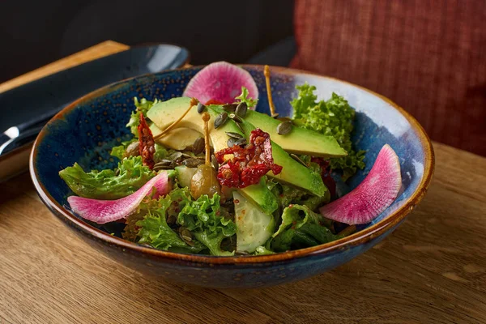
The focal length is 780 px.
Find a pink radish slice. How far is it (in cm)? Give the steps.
Location: (117, 205)
Endpoints: (76, 213), (168, 186)
Apparent size = √((168 - 76)² + (213 - 186)²) = 96 px
True size ≈ 5.2 cm
Distance = focal length × true size / apparent size = 780 × 5.2 / 96 = 42.2 cm
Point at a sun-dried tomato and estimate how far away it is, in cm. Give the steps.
Location: (247, 161)
Endpoints: (219, 181), (270, 145)
Apparent size = √((270 - 219)² + (181 - 145)²) = 62 px
True size ≈ 3.3 cm
Distance = focal length × true size / apparent size = 780 × 3.3 / 62 = 41.5 cm
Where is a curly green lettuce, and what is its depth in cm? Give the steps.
Location: (188, 220)
Endpoints: (127, 222), (236, 226)
Apparent size = √((236 - 127)² + (226 - 222)²) = 109 px
True size ≈ 5.7 cm
Distance = focal length × true size / apparent size = 780 × 5.7 / 109 = 40.8 cm
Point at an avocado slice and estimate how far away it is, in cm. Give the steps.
Location: (216, 138)
Endpoints: (159, 102), (276, 204)
Apparent size = √((276 - 159)² + (204 - 102)²) = 155 px
True size ≈ 9.1 cm
Distance = focal length × true size / apparent size = 780 × 9.1 / 155 = 45.8 cm
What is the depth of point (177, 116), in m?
0.461
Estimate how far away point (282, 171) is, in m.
0.421
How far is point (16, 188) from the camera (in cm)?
51.4
